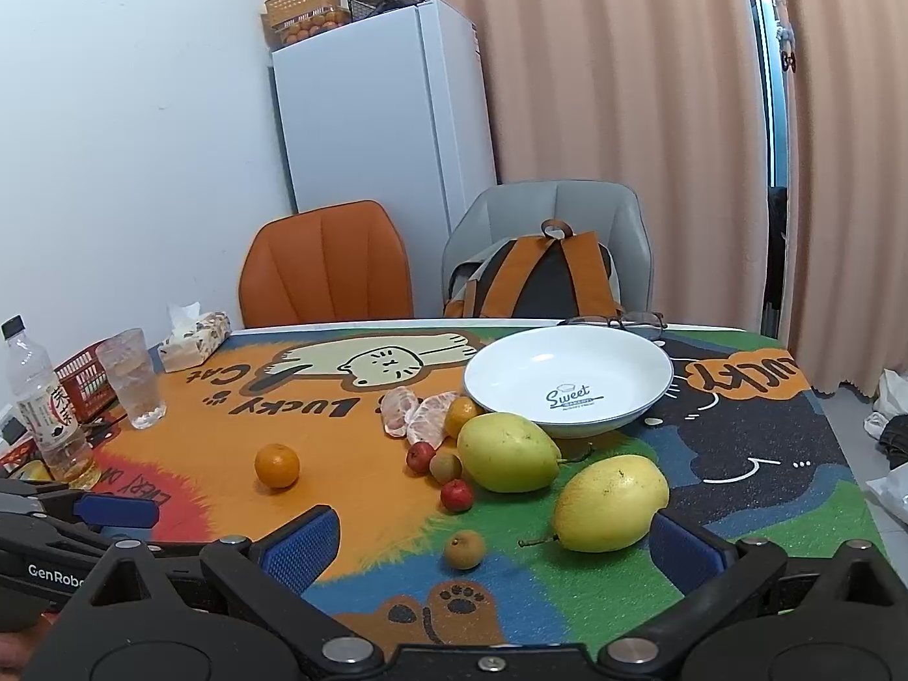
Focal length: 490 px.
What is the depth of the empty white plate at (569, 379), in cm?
46.6
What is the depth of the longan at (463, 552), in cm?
32.7
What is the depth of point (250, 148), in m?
1.125
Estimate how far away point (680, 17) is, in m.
1.152
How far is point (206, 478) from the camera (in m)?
0.437
